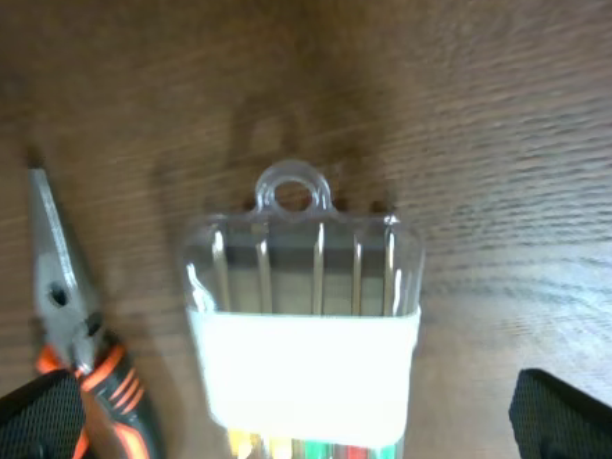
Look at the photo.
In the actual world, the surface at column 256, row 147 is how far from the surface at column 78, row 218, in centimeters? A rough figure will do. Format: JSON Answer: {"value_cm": 7}
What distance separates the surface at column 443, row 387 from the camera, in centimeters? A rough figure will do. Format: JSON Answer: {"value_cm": 17}
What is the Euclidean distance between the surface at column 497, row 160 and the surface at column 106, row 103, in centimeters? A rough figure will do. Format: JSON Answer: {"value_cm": 12}
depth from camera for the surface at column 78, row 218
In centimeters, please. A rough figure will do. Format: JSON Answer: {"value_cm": 16}
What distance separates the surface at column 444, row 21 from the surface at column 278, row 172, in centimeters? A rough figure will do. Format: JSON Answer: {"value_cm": 6}
